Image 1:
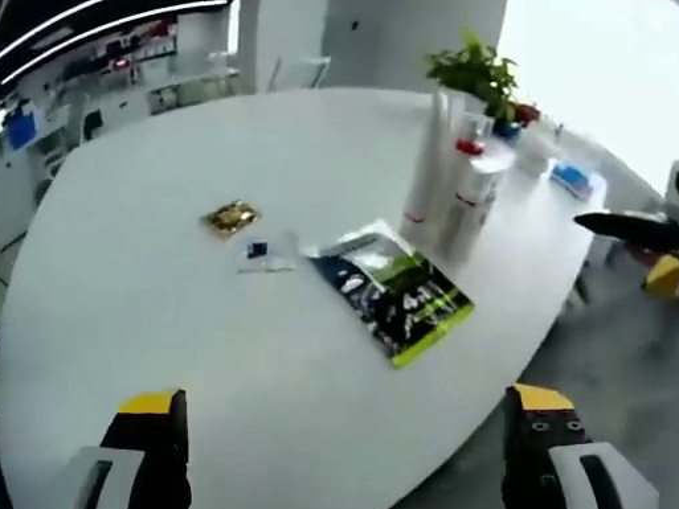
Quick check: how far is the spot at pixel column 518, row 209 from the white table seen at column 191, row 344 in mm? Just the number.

576

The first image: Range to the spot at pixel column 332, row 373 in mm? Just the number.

211

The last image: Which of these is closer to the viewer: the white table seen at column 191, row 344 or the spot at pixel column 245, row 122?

white table seen at column 191, row 344

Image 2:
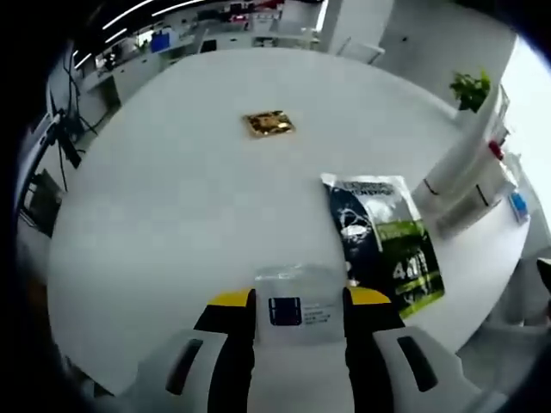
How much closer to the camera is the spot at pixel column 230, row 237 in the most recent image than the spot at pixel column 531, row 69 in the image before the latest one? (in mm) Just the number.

1330

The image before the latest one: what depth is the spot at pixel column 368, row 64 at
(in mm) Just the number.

2590

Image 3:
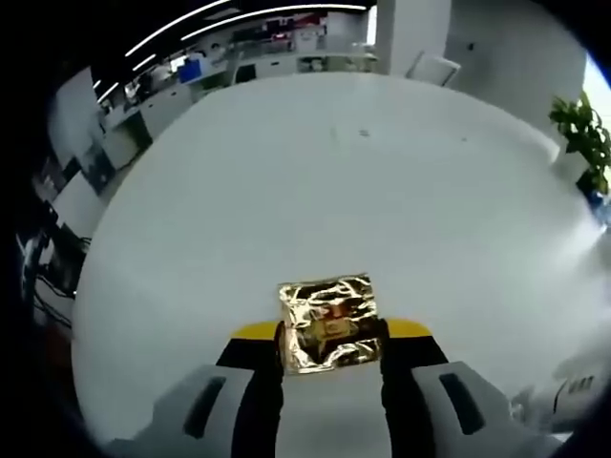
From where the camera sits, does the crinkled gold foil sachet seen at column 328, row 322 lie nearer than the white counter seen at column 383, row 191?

yep

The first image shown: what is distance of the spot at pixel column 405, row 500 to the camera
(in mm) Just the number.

151

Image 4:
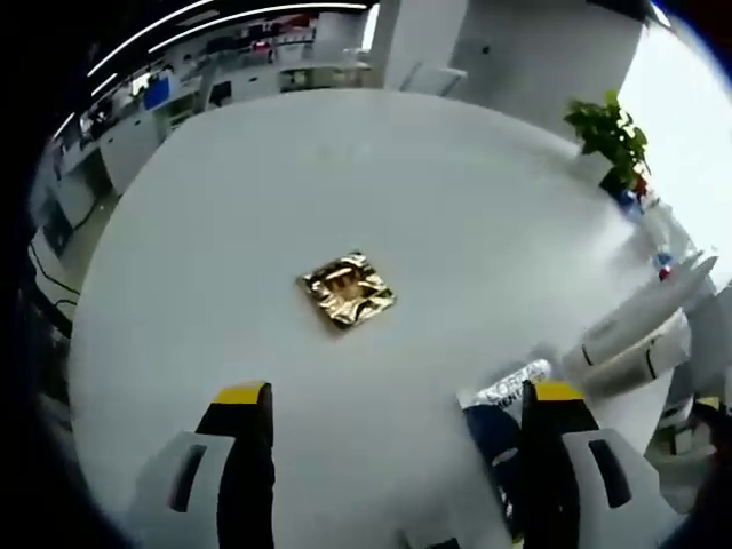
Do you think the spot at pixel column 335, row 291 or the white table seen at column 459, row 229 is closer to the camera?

spot at pixel column 335, row 291

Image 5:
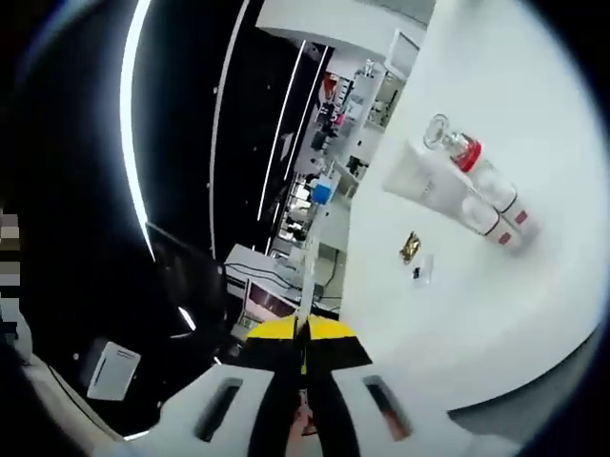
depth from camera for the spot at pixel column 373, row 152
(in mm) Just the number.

2221

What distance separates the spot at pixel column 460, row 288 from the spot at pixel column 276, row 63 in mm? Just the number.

4326

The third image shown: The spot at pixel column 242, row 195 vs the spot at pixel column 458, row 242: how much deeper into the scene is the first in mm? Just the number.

39

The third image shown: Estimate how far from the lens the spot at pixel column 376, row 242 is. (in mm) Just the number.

161

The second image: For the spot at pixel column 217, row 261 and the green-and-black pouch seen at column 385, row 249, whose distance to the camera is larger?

green-and-black pouch seen at column 385, row 249

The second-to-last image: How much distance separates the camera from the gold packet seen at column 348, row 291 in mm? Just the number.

198

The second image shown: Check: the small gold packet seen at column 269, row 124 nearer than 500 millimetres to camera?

yep

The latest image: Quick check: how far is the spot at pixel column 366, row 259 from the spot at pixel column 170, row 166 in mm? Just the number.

2526

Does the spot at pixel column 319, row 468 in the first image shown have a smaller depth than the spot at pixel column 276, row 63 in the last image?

yep

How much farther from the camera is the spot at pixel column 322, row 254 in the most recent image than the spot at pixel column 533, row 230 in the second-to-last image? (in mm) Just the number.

3792

